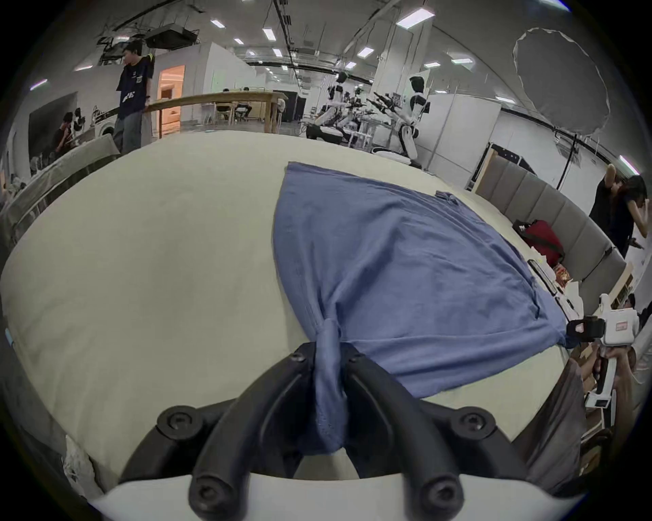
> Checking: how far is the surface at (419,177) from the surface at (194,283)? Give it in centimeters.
86.7 cm
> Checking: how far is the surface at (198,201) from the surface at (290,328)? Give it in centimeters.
22.4 cm
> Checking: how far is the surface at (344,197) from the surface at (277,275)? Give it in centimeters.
20.0 cm
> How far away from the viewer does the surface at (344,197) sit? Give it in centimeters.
30.5 cm
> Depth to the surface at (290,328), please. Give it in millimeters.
127 mm
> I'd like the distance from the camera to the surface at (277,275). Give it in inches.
6.3 in
